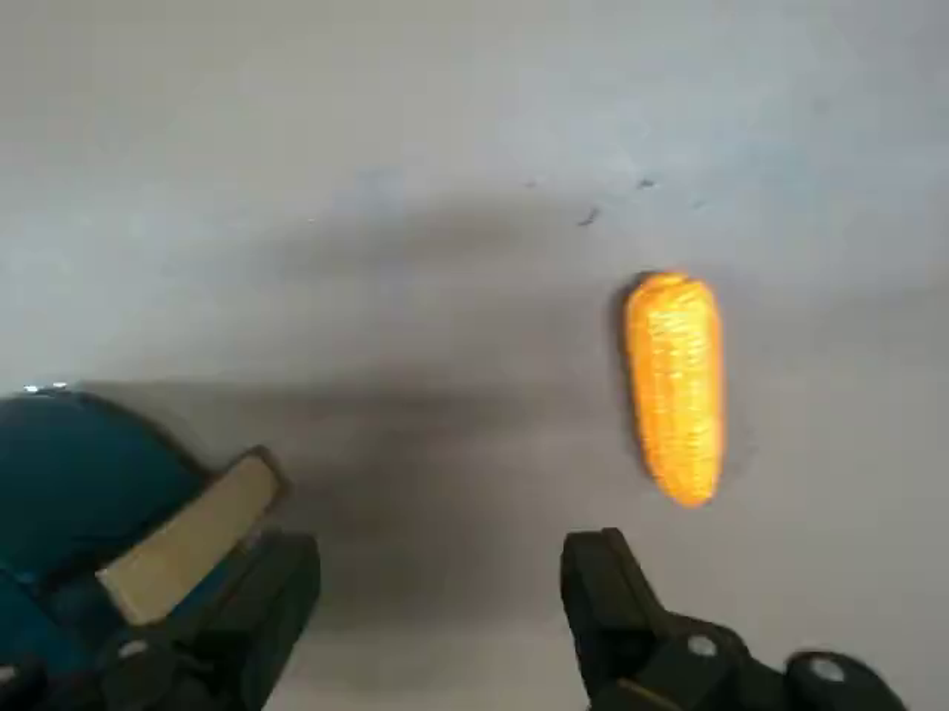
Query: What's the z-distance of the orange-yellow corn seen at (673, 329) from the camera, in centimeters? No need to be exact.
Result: The depth is 28 centimeters.
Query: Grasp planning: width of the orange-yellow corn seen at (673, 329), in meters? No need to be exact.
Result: Approximately 0.05 meters.
